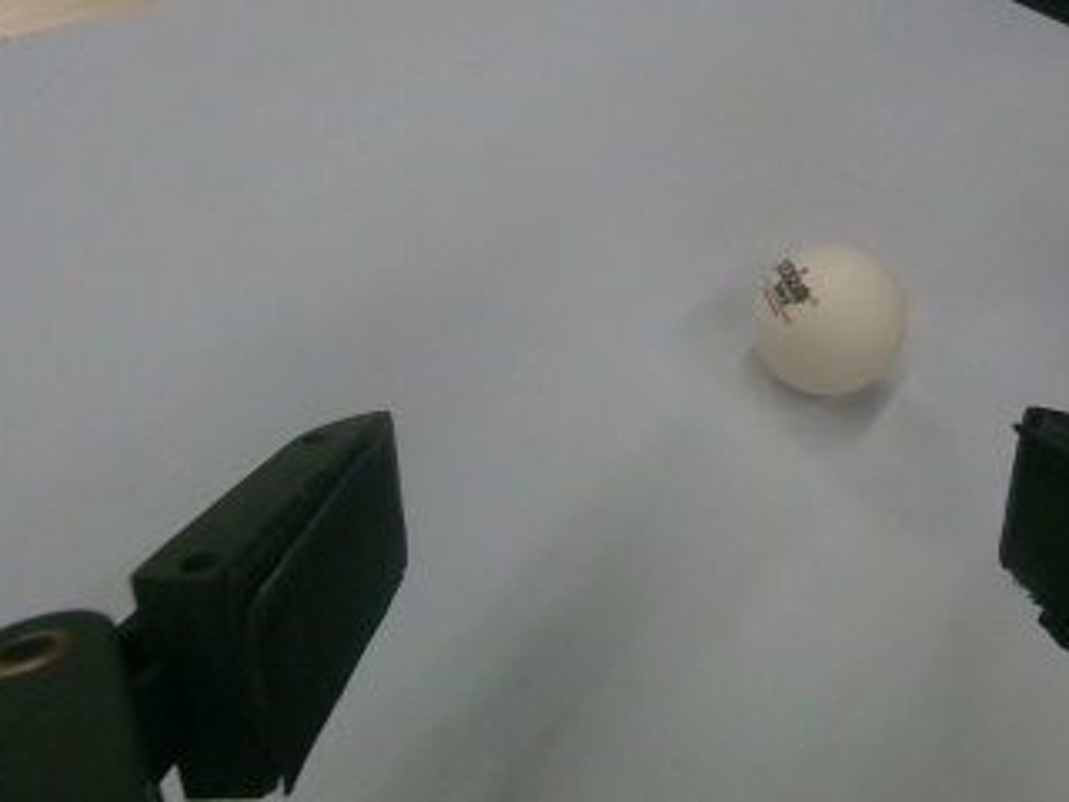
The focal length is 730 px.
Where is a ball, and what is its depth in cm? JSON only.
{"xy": [826, 319], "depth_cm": 17.6}
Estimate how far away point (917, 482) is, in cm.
19.1
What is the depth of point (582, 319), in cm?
20.9
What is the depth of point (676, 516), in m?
0.18
